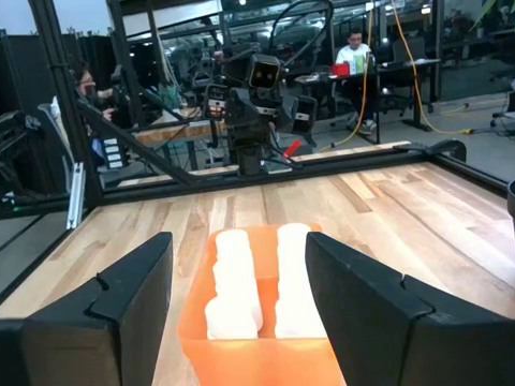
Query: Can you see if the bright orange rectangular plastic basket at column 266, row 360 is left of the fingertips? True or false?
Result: false
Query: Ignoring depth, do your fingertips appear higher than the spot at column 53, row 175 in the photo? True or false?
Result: false
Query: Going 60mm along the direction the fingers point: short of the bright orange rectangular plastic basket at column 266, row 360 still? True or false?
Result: true
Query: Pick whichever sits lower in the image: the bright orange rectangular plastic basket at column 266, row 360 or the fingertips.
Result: the bright orange rectangular plastic basket at column 266, row 360
